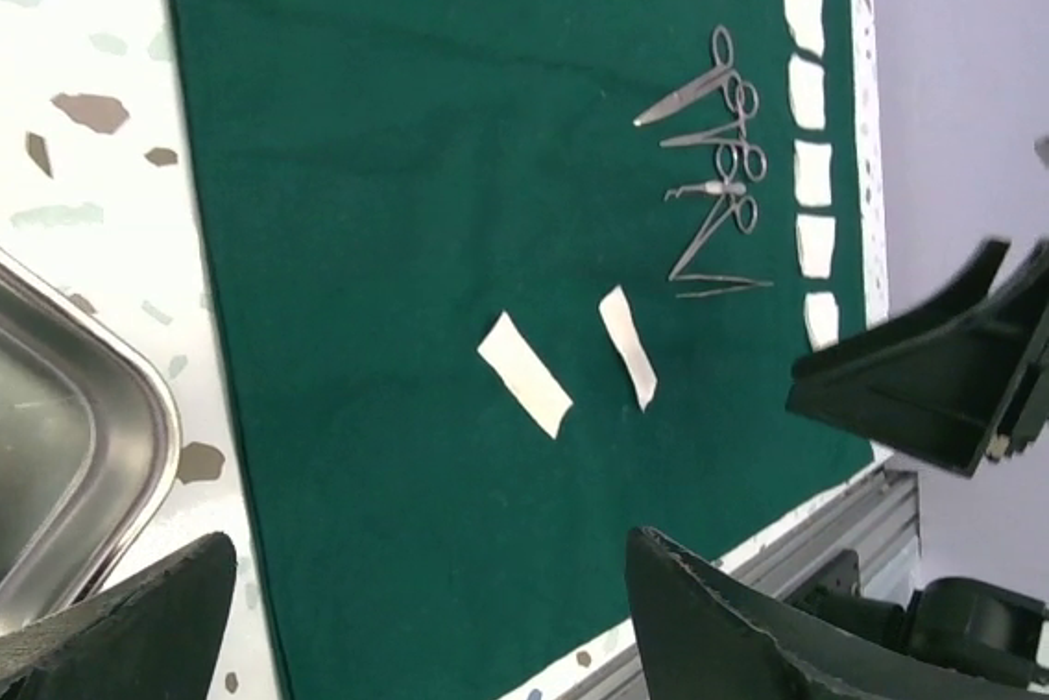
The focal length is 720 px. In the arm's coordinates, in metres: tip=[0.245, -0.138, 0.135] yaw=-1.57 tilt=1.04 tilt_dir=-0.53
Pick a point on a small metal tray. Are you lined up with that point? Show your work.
Small metal tray: at (24, 431)
Going straight down, the gripper lands at: (192, 488)
Offset right in the image ≈ -0.050 m
Offset up in the image ≈ 0.019 m
Image right, in the arm's axes = (cos(yaw), sin(yaw)) = (cos(-1.57), sin(-1.57)) = (0.001, -1.000)
Image up, in the arm's axes = (-sin(yaw), cos(yaw)) = (1.000, 0.001)
Move = offset right × image right + offset up × image up = -0.050 × (0.001, -1.000) + 0.019 × (1.000, 0.001) = (0.019, 0.050) m
New position = tip + move = (0.245, -0.138) + (0.019, 0.050) = (0.264, -0.088) m
Distance to move = √(0.019² + 0.050²) = 0.053 m
Lined up (within 0.02 m)? 0.053 ≥ 0.02, so no
